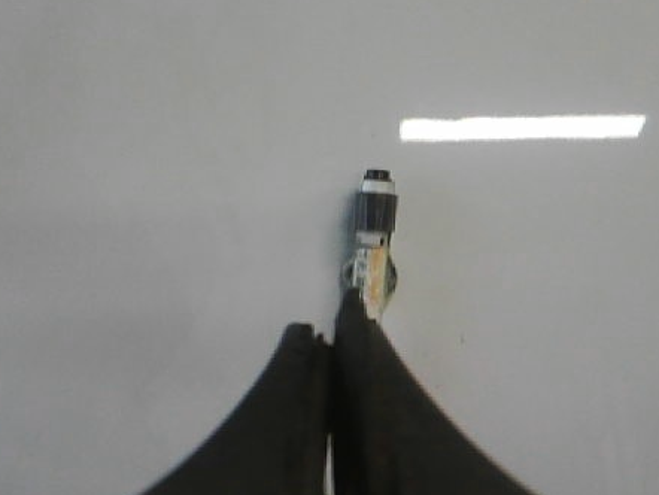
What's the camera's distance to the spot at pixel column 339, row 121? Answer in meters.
Close to 0.401 m.
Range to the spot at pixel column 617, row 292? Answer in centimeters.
Somewhere near 40.6 cm.
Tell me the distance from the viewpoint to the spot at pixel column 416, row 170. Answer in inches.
Its depth is about 15.8 in.
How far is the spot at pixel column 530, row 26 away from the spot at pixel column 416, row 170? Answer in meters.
Just about 0.100 m.
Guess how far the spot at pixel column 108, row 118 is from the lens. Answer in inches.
It's about 15.9 in away.
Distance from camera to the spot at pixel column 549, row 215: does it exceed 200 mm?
yes
